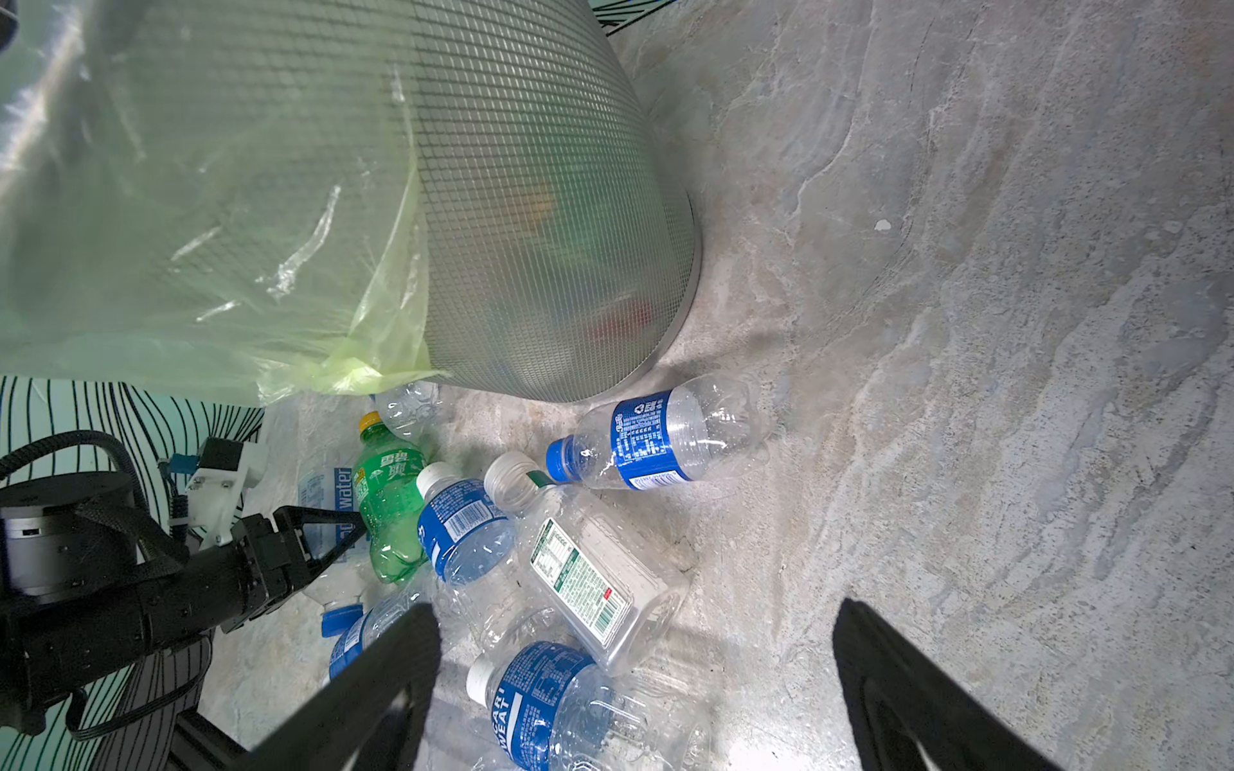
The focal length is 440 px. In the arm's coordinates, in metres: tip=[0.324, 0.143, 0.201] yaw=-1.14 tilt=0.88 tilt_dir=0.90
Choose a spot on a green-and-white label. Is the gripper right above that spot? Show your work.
Green-and-white label: pixel (563, 566)
Spot straight below the gripper: (787, 556)
Gap right in the picture ≈ -0.122 m
Gap up in the picture ≈ -0.004 m
Picture right, in the arm's axes = (cos(yaw), sin(yaw)) = (cos(-1.14), sin(-1.14)) = (0.418, -0.909)
Picture up, in the arm's axes = (-sin(yaw), cos(yaw)) = (0.909, 0.418)
Move = gap right * picture right + gap up * picture up = -0.122 * (0.418, -0.909) + (-0.004) * (0.909, 0.418) = (-0.055, 0.109) m
Target = tip + move = (0.324, 0.143) + (-0.055, 0.109) = (0.269, 0.252) m
Distance to move = sqrt((-0.055)^2 + 0.109^2) = 0.122 m
Lined up (within 0.02 m)? 0.122 >= 0.02, so no
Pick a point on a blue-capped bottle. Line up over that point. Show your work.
Blue-capped bottle: pixel (691, 432)
Spot straight below the gripper: (787, 556)
Gap right in the picture ≈ -0.035 m
Gap up in the picture ≈ 0.065 m
Picture right, in the arm's axes = (cos(yaw), sin(yaw)) = (cos(-1.14), sin(-1.14)) = (0.418, -0.909)
Picture up, in the arm's axes = (-sin(yaw), cos(yaw)) = (0.909, 0.418)
Move = gap right * picture right + gap up * picture up = -0.035 * (0.418, -0.909) + 0.065 * (0.909, 0.418) = (0.044, 0.059) m
Target = tip + move = (0.324, 0.143) + (0.044, 0.059) = (0.368, 0.202) m
Distance to move = sqrt(0.044^2 + 0.059^2) = 0.074 m
Lined up already (within 0.02 m)? 0.074 >= 0.02, so no
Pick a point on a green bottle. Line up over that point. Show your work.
Green bottle: pixel (392, 459)
Spot straight below the gripper: (787, 556)
Gap right in the picture ≈ -0.326 m
Gap up in the picture ≈ 0.071 m
Picture right, in the arm's axes = (cos(yaw), sin(yaw)) = (cos(-1.14), sin(-1.14)) = (0.418, -0.909)
Picture up, in the arm's axes = (-sin(yaw), cos(yaw)) = (0.909, 0.418)
Move = gap right * picture right + gap up * picture up = -0.326 * (0.418, -0.909) + 0.071 * (0.909, 0.418) = (-0.072, 0.326) m
Target = tip + move = (0.324, 0.143) + (-0.072, 0.326) = (0.252, 0.469) m
Distance to move = sqrt((-0.072)^2 + 0.326^2) = 0.334 m
Lined up already (within 0.02 m)? 0.334 >= 0.02, so no
